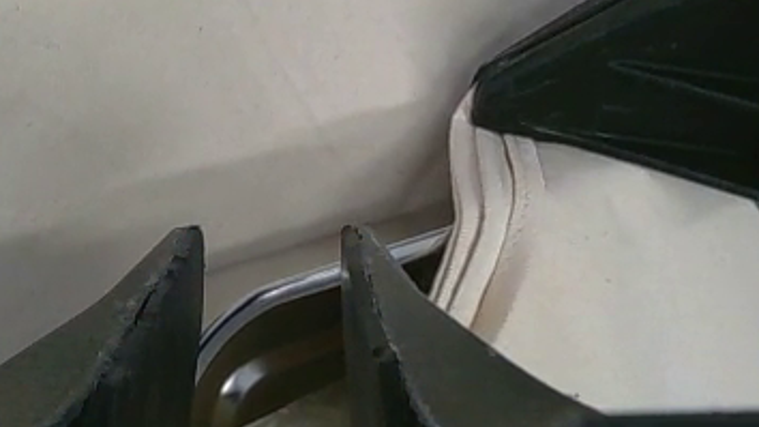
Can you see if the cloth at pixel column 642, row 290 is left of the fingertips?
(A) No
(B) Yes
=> A
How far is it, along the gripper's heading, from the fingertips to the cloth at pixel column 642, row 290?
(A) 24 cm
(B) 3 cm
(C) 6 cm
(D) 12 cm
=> B
